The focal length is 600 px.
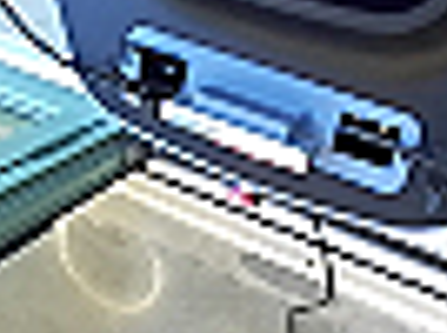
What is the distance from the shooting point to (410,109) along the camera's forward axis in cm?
36.4

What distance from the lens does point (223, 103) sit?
413 millimetres

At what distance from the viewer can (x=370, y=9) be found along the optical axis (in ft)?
1.122

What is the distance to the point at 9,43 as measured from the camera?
41.15 inches

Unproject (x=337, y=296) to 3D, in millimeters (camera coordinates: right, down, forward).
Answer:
(148, 169, 775)

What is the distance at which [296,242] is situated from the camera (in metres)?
0.788

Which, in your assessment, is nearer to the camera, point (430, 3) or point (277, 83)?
point (430, 3)

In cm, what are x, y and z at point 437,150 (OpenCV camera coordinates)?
(13.2, -1.0, 36.2)

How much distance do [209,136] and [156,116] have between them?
6.0cm

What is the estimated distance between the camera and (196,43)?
1.416ft

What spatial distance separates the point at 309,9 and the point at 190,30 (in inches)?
4.08

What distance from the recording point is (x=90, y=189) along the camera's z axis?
0.861 m

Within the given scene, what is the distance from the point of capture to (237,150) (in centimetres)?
42.6

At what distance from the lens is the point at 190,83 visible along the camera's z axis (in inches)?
17.28

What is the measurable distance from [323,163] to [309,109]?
0.122 ft

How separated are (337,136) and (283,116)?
0.038 metres

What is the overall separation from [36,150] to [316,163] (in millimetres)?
514

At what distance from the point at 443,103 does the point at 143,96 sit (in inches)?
8.38

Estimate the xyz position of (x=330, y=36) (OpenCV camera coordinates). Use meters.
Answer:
(0.068, -0.083, 0.376)
